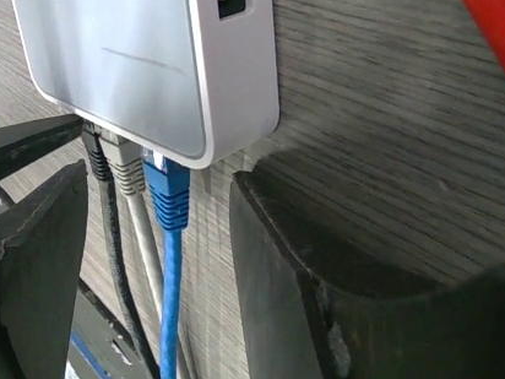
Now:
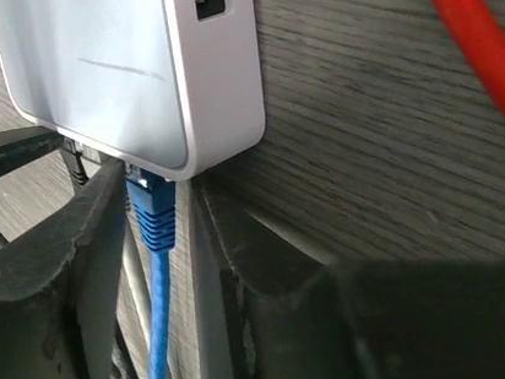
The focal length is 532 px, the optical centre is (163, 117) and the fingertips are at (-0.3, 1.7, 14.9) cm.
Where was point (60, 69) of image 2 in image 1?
[83, 56]
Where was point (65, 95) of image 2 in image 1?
[87, 80]
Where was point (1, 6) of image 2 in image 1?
out of view
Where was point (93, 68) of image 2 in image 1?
[116, 57]
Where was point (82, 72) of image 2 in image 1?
[105, 61]
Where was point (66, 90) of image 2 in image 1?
[88, 76]
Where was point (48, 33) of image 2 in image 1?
[72, 23]
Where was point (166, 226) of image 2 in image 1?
[179, 207]
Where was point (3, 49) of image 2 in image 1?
[25, 29]
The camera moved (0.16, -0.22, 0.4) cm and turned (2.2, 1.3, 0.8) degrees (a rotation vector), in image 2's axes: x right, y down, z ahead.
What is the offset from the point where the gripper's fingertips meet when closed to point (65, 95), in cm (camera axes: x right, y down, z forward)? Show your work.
Match in image 1: (87, 80)
Lens distortion: small
With the camera's turn undone = (87, 80) rotated by (-2.2, -1.3, -0.8) degrees = (74, 102)
Disparity in x = 74 - 65 = 9 px, too small to triangulate
Estimated depth ≈ 15.3 cm
Right of the camera = (x - centre x) * depth / focal length = (65 - 163) * 15.3 / 532 = -2.8 cm
Down from the camera = (y - centre y) * depth / focal length = (95 - 117) * 15.3 / 532 = -0.6 cm
From the fingertips = (right, down, depth) - fingertips = (-2.8, -0.6, 15.3) - (-0.3, 1.7, 14.9) = (-2.5, -2.3, 0.4) cm
Between the fingers? no
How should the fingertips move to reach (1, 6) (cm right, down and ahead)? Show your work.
Match in image 1: out of view, so can't triangulate
Estimated depth ≈ 16.9 cm
Right of the camera = (x - centre x) * depth / focal length = (1 - 163) * 16.9 / 532 = -5.1 cm
Down from the camera = (y - centre y) * depth / focal length = (6 - 117) * 16.9 / 532 = -3.5 cm
From the fingertips = (right, down, depth) - fingertips = (-5.1, -3.5, 16.9) - (-0.3, 1.7, 14.9) = (-4.8, -5.2, 2.0) cm
Between the fingers? no
